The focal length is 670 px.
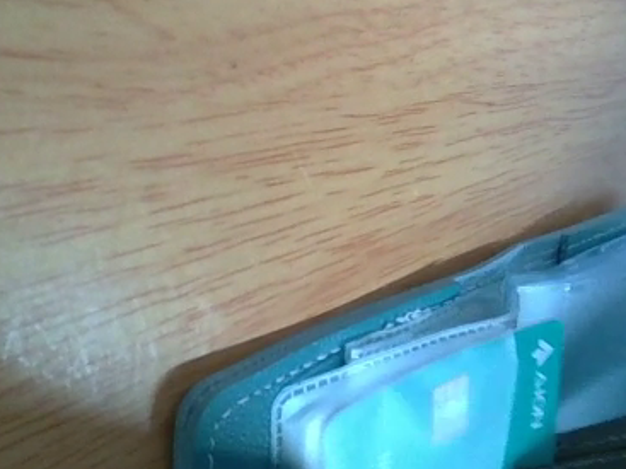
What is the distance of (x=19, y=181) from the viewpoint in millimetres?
58

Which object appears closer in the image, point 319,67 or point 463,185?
point 319,67

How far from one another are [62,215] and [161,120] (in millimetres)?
14

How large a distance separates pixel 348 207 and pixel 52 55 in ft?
0.152

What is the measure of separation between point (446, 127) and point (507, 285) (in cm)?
3.3

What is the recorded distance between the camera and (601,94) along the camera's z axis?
0.506 ft

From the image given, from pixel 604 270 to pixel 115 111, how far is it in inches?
4.49

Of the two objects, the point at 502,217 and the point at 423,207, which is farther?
the point at 502,217

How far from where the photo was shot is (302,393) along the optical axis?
8.7cm

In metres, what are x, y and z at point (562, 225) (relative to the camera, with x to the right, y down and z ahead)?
(0.057, -0.002, 0.155)

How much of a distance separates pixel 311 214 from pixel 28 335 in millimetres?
40

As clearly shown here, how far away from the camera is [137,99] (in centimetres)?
6.6

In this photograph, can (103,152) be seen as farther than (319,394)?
No

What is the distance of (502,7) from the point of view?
0.372 feet

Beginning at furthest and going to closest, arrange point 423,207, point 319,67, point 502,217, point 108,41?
point 502,217 > point 423,207 > point 319,67 > point 108,41

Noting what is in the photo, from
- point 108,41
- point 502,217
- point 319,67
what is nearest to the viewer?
point 108,41

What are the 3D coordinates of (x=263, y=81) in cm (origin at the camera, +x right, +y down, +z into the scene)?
(-0.6, -1.7, 7.7)

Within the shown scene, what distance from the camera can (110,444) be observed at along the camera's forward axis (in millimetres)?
71

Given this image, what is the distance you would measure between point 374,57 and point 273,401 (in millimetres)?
47

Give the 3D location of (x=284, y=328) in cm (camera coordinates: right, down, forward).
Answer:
(-0.4, 1.3, 8.9)

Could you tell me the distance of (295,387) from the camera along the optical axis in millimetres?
86

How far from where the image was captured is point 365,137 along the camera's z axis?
3.69 inches

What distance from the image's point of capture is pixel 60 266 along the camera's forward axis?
0.063 metres
